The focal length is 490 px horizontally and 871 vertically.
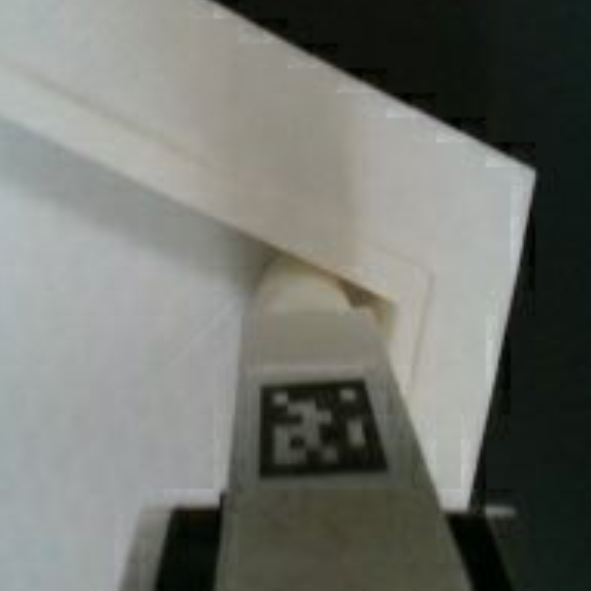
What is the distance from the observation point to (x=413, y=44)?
14.0cm

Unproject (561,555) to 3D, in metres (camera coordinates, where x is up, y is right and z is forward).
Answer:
(-0.049, 0.090, 0.167)

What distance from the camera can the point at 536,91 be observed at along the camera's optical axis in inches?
5.66

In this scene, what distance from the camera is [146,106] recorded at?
0.113 m

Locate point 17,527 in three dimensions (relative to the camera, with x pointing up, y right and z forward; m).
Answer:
(-0.041, -0.088, 0.155)

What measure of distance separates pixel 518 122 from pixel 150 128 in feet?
0.343

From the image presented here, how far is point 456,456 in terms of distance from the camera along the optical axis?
0.129 metres

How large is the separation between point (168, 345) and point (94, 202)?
0.031 m

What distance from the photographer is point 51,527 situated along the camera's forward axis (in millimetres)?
155

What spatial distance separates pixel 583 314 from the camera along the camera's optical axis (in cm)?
15.4

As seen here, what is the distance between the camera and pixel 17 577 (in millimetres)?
157

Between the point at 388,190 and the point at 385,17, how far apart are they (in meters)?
0.037

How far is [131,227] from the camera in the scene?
0.468 ft

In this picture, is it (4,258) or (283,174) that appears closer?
(283,174)

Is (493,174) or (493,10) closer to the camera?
(493,174)

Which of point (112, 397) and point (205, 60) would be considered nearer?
point (205, 60)

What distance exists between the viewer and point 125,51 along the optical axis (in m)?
0.111

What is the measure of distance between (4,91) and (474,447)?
0.410ft

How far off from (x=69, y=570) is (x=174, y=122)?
96 millimetres

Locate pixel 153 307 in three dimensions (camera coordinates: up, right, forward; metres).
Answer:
(-0.002, -0.043, 0.147)

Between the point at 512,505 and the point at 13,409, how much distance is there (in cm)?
15.9
